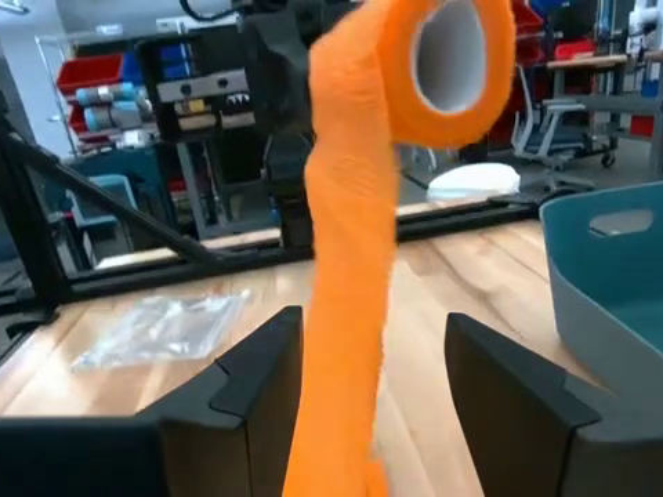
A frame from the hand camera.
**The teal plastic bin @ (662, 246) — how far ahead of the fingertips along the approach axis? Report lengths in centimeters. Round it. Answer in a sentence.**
Along the gripper's pointing direction, the teal plastic bin @ (662, 246) lies ahead of the fingertips by 29 centimeters.

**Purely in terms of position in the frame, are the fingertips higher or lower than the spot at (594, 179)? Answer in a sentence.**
In the frame, the fingertips appear lower than the spot at (594, 179).

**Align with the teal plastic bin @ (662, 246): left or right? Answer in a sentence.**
To center on the teal plastic bin @ (662, 246), the arm must translate right.

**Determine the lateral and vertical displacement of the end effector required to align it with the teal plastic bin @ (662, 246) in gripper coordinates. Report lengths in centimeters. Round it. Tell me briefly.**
Go 29 centimeters right and 8 centimeters down.

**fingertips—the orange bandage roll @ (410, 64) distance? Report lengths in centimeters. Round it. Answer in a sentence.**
The orange bandage roll @ (410, 64) sits 6 centimeters from the gripper's fingertips.

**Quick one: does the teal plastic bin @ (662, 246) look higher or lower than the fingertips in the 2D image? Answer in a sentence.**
In the 2D image, the teal plastic bin @ (662, 246) appears higher than the fingertips.

